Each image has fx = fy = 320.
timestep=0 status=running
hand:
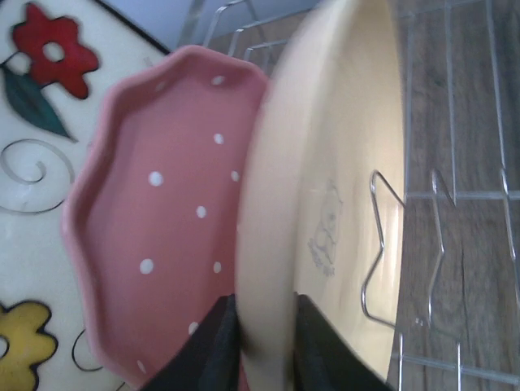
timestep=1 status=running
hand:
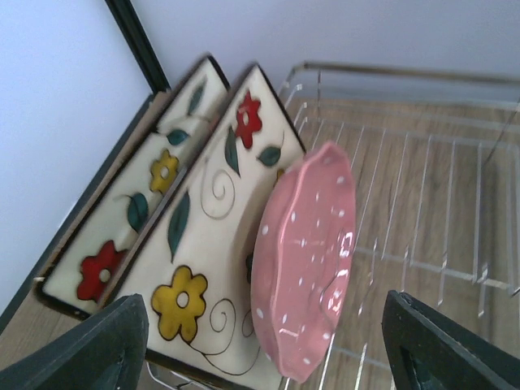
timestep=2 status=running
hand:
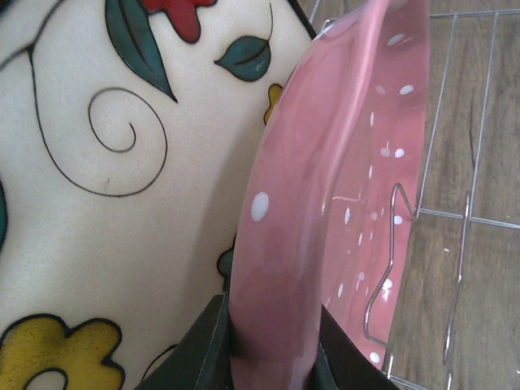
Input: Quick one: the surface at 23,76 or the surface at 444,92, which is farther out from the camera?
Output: The surface at 444,92 is farther.
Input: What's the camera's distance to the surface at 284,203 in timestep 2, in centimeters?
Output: Estimated at 6.7 cm.
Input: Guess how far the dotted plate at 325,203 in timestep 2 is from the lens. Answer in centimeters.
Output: Close to 6.4 cm.
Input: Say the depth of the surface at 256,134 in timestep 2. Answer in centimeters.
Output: I'd say 14.7 cm.
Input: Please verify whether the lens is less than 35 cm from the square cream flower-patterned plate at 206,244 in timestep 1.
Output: Yep
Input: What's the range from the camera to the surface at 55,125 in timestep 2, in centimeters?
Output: The surface at 55,125 in timestep 2 sits about 8.5 cm away.
